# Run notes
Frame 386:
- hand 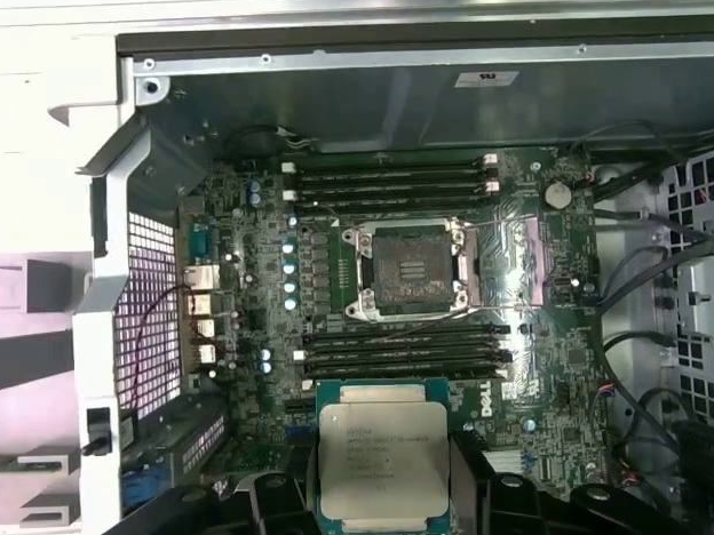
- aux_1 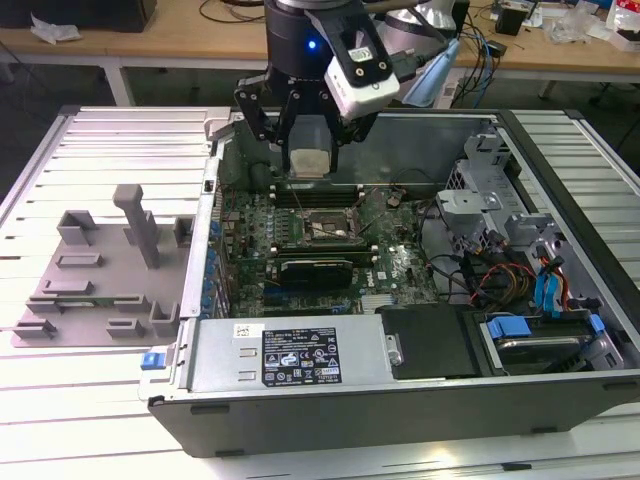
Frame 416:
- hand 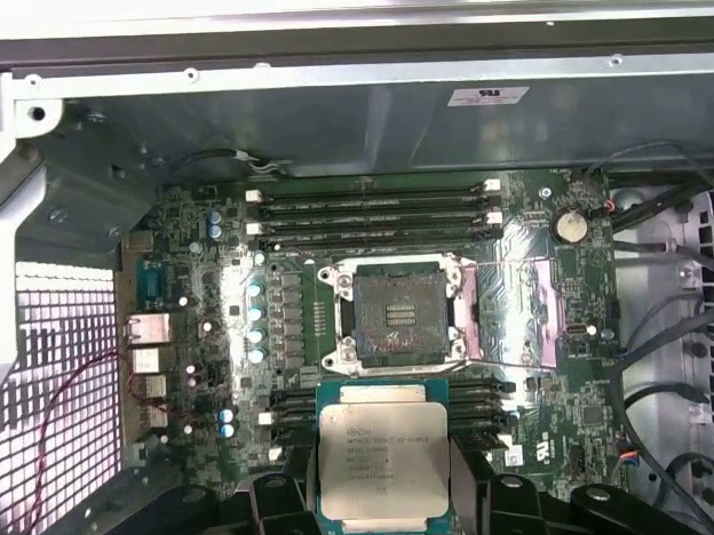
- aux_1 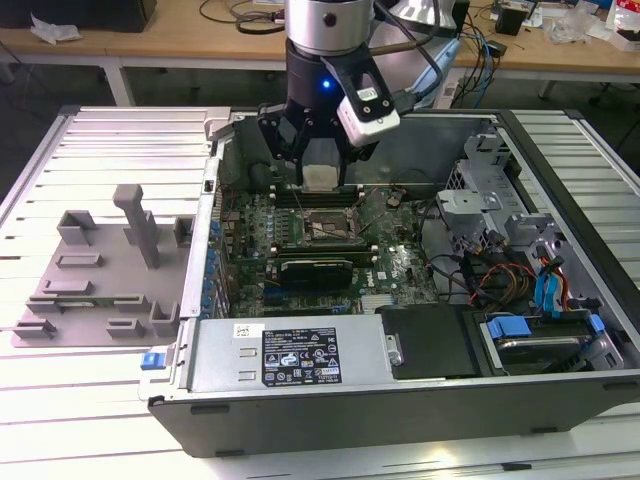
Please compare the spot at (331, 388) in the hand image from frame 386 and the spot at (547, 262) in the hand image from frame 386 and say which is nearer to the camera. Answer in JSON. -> {"answer": "spot at (331, 388) in the hand image from frame 386"}
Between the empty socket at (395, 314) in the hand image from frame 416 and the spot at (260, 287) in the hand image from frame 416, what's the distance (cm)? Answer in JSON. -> {"answer_cm": 8.8}
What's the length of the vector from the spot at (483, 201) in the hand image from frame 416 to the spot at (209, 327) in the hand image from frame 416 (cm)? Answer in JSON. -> {"answer_cm": 18.7}
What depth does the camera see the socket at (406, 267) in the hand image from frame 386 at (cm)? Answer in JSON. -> {"answer_cm": 34.1}
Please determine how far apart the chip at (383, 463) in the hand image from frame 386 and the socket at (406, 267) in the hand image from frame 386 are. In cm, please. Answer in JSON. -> {"answer_cm": 20.8}
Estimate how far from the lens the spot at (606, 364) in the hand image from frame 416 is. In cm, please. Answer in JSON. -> {"answer_cm": 29.4}
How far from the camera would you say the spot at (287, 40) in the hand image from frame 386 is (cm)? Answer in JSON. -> {"answer_cm": 19.6}
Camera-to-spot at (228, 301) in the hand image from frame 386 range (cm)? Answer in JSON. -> {"answer_cm": 33.9}
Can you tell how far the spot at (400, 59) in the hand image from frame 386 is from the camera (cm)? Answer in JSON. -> {"answer_cm": 19.8}
